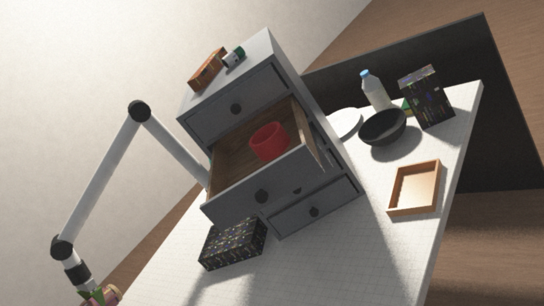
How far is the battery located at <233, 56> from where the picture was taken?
3.7 feet
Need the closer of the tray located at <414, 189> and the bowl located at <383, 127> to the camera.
the tray
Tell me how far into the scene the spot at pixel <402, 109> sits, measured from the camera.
4.3 feet
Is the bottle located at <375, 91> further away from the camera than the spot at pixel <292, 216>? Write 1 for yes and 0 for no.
1
